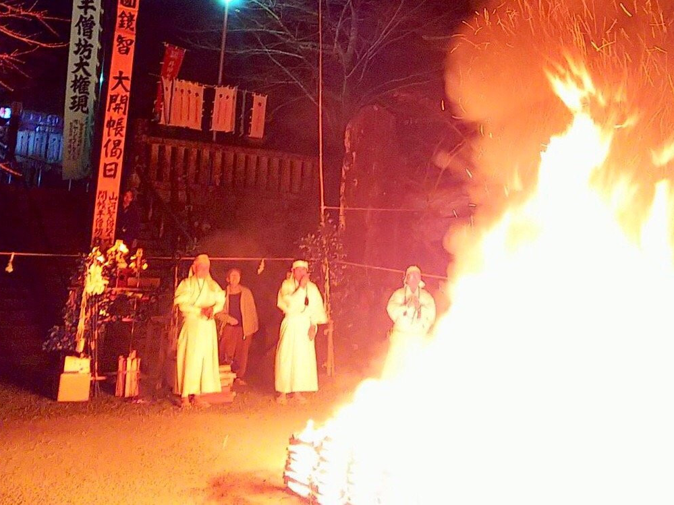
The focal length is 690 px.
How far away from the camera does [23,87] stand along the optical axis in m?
16.3

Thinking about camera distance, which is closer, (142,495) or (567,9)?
(142,495)

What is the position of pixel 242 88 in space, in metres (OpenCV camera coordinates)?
(-2.12, -3.68, 15.51)

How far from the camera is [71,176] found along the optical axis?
11.7m

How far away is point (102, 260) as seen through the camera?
8.81m

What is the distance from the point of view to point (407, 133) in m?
13.7

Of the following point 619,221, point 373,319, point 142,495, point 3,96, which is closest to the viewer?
point 142,495

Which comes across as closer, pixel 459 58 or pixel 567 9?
pixel 567 9

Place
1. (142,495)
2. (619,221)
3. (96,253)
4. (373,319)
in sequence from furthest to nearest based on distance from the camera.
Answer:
(373,319) > (96,253) > (619,221) > (142,495)

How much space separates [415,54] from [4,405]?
999cm

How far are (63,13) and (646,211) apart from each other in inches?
532

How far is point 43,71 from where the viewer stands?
1639 cm

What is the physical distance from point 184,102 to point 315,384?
6.58m

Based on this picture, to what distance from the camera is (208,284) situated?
8.71 metres

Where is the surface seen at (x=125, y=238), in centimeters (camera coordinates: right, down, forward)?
(-329, -22, 1076)

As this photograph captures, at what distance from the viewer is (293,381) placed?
9.26 meters

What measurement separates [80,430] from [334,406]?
3210 millimetres

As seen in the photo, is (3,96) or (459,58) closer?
(459,58)

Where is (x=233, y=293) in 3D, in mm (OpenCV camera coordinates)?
(-1490, 590, 9903)

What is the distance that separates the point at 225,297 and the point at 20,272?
5.00 metres

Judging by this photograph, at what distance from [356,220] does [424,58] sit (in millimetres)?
4307

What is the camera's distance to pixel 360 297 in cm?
1152

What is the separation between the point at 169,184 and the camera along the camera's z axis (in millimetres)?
12813
